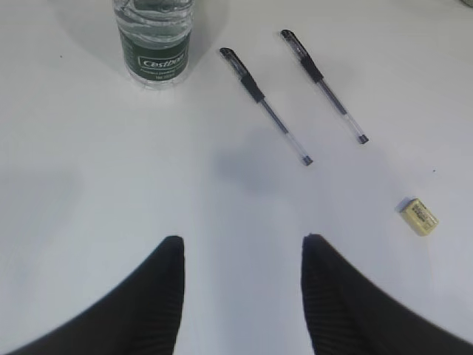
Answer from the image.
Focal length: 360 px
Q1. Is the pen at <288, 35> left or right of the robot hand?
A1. right

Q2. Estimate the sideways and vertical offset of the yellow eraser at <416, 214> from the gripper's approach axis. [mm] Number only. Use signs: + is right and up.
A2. (177, -105)

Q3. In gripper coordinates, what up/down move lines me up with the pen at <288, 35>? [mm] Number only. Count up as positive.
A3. 63

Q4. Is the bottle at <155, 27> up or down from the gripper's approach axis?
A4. up

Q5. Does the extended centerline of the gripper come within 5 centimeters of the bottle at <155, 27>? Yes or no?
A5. no

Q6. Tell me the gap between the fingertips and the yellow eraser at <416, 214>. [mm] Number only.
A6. 306

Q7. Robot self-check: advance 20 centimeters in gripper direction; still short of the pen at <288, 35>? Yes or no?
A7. yes

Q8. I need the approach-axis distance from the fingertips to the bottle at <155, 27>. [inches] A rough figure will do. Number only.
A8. 7

